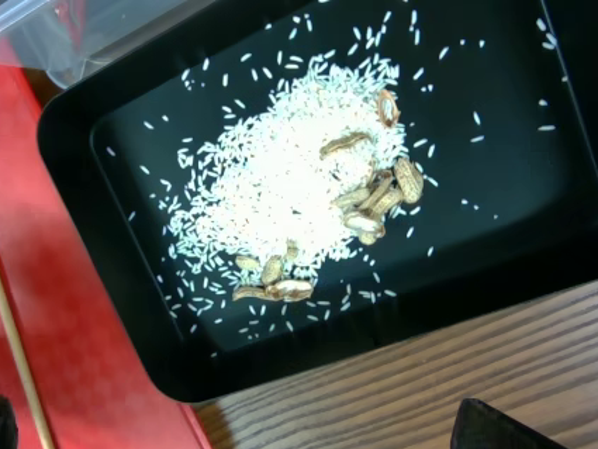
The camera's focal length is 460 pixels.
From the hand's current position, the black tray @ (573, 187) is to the right.
